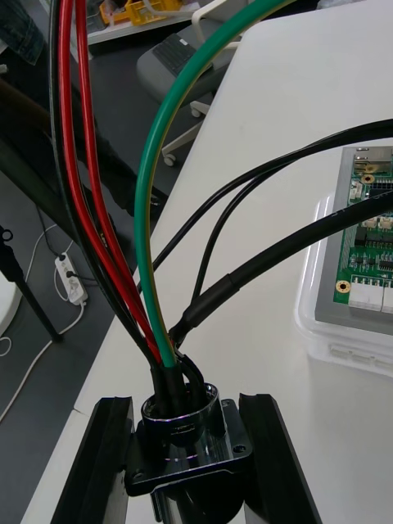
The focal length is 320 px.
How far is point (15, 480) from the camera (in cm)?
111.7
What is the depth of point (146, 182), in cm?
8.5
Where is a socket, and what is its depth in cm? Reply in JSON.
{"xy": [75, 291], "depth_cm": 141.7}
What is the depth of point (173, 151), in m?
1.75
